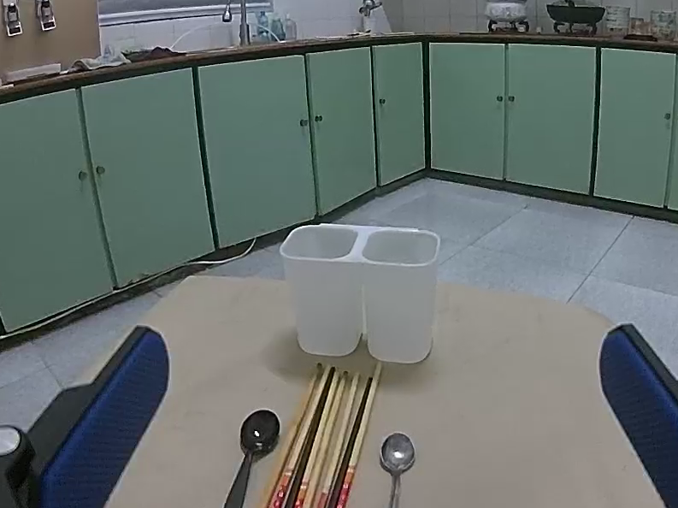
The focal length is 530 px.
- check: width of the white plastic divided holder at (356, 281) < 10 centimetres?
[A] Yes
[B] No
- [B]
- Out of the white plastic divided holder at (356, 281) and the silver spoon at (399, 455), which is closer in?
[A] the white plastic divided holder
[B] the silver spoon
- [B]
